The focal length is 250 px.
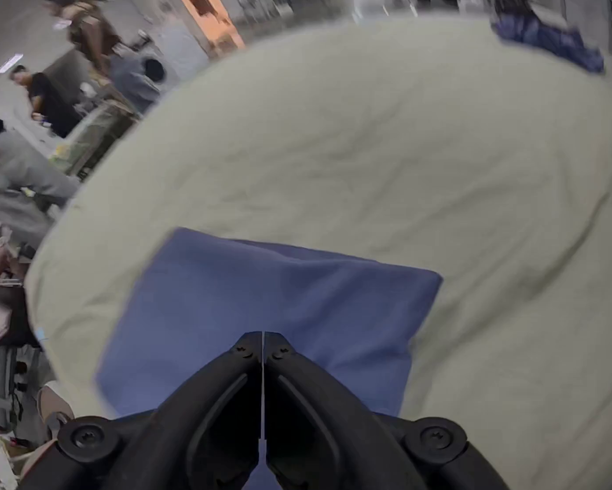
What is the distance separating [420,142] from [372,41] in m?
0.392

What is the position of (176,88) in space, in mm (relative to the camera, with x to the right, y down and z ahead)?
(-512, -653, 801)

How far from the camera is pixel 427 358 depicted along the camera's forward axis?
0.443 ft

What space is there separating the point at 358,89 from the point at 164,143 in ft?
1.352

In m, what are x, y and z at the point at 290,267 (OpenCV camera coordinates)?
(-0.010, 0.015, 0.167)

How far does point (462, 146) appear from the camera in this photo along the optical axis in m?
0.209

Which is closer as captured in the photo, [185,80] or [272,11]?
[185,80]

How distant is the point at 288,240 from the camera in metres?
0.213

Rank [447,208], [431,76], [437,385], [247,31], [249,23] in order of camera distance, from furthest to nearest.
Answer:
[249,23] → [247,31] → [431,76] → [447,208] → [437,385]

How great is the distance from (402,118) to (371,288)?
0.214 meters

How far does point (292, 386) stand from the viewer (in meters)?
0.073

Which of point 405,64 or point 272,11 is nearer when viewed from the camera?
point 405,64

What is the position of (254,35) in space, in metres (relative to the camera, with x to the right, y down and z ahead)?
(-0.755, -3.747, 3.373)

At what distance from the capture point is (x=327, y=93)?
0.336m

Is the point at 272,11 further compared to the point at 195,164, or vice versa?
the point at 272,11

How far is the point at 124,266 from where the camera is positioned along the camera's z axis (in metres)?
0.271

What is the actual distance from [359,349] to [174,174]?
367mm

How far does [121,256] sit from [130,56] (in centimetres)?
128.7

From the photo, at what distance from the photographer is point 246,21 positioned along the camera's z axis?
4609 millimetres

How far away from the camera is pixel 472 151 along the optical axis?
20.2cm

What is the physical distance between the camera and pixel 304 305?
0.154 meters

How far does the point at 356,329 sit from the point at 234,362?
8.1 cm

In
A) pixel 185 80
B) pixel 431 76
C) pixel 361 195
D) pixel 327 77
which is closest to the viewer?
pixel 361 195
